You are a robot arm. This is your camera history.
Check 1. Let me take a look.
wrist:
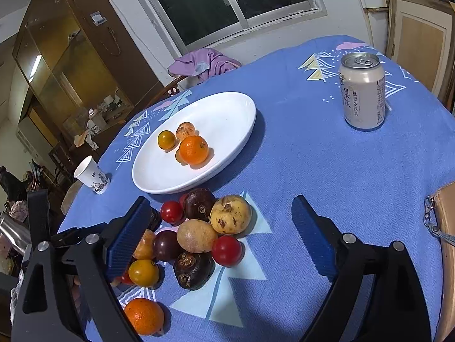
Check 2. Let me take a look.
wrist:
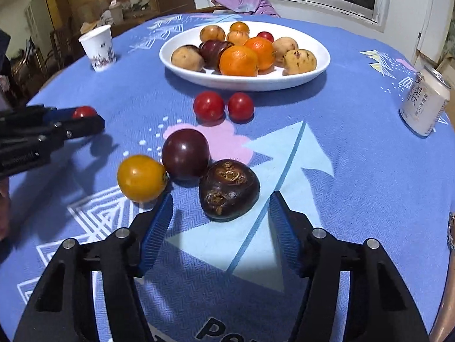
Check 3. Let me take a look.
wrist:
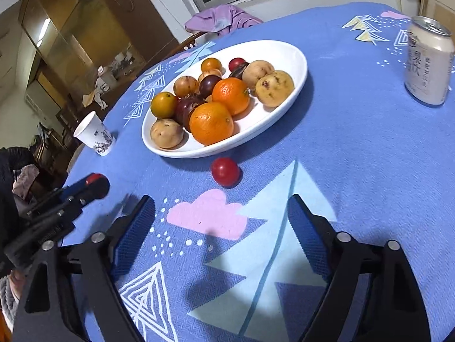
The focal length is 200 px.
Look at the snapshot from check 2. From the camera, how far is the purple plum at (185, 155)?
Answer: Around 138 mm.
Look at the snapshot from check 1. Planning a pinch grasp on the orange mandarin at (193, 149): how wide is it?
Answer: Close to 46 mm.
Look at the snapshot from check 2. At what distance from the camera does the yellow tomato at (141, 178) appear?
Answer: Close to 129 mm.
